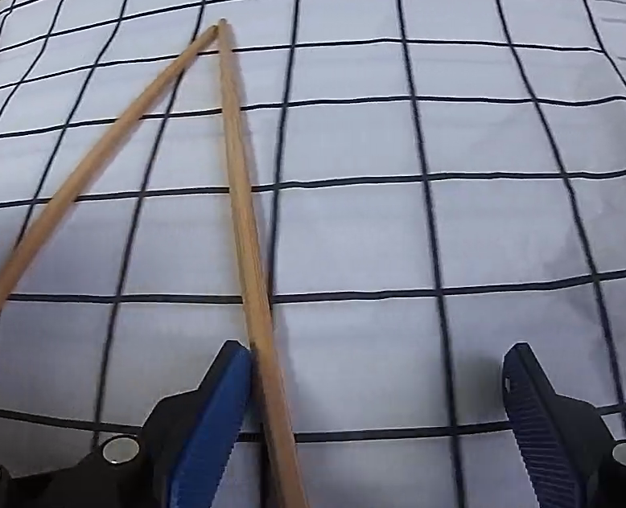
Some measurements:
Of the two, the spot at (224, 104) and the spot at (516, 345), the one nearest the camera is the spot at (516, 345).
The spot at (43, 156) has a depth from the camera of 17.7cm.
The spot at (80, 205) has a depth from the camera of 16.1cm.
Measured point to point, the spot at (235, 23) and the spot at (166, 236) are 11.6cm apart.
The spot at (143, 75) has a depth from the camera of 19.6cm.
